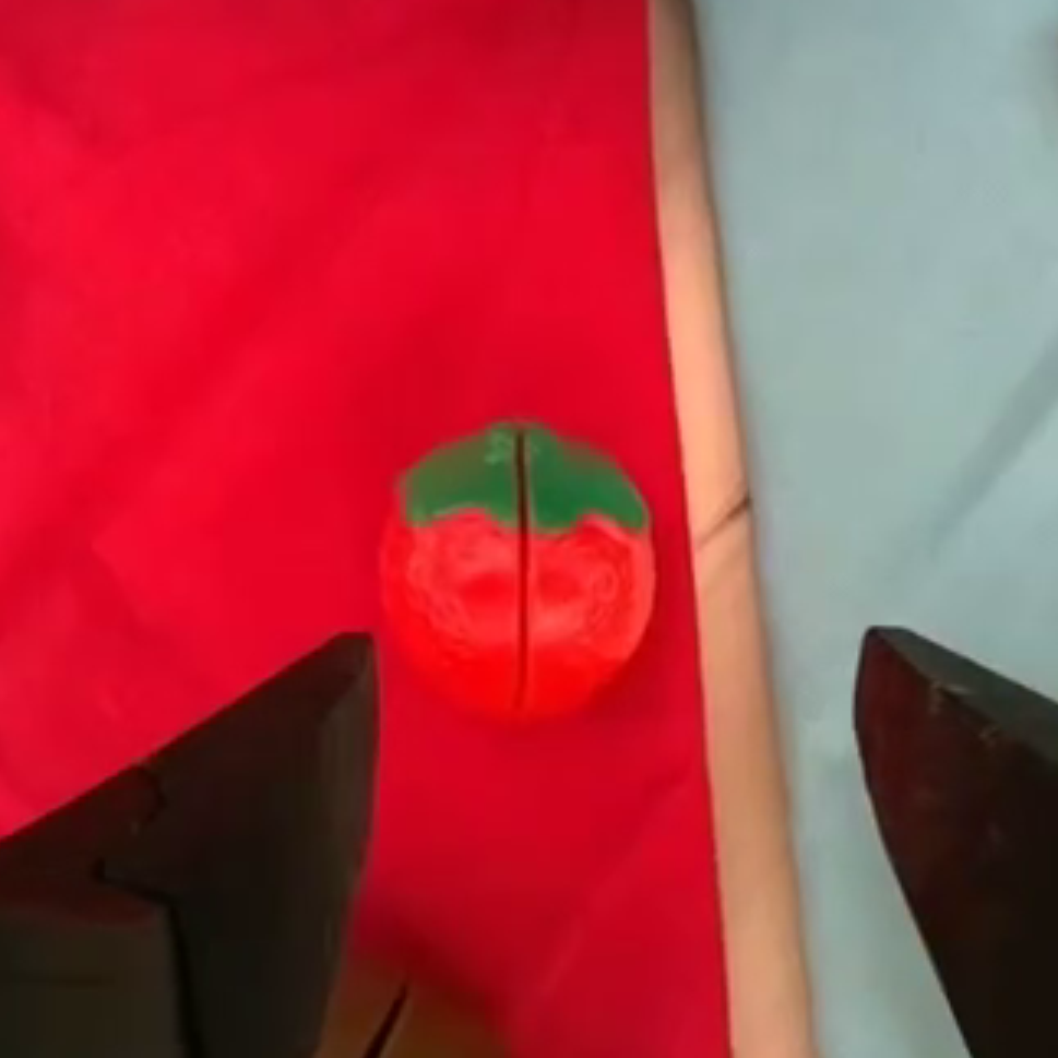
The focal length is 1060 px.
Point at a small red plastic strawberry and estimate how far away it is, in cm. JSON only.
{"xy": [519, 571], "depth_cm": 15.3}
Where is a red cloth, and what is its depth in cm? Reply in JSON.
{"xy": [27, 253], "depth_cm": 20.4}
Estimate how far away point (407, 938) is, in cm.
17.9
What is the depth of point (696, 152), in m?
0.196
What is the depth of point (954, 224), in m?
0.187
